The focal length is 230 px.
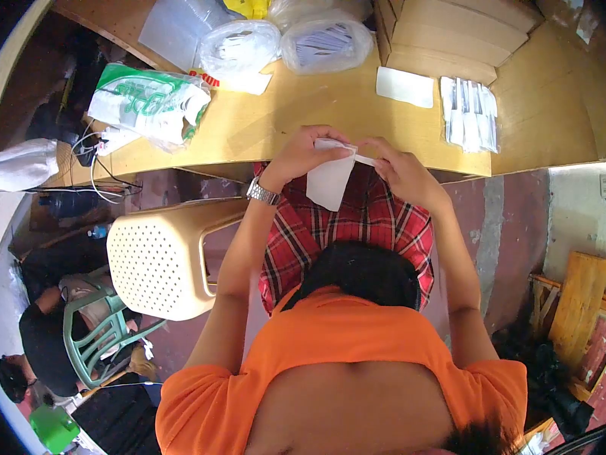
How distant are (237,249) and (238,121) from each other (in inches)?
11.24

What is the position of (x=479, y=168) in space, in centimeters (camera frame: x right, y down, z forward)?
(38.8, -13.2, 39.3)

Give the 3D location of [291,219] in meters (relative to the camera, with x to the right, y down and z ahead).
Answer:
(-0.024, -0.016, 0.487)

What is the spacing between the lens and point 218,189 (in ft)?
3.406

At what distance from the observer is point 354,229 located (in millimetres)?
457

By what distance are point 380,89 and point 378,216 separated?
0.883 ft

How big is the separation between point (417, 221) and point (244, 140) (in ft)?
1.331

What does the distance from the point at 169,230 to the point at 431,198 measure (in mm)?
503

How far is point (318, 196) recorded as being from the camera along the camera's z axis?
400 mm

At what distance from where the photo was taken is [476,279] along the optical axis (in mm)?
290

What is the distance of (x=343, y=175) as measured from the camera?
0.360 metres

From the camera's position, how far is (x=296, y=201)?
1.738 ft

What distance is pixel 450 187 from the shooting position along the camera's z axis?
936 mm

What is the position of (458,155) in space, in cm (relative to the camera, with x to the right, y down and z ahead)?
(32.8, -15.4, 39.4)

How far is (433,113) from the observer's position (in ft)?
1.297

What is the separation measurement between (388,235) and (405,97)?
29.3cm

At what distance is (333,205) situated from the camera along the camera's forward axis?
0.403 m
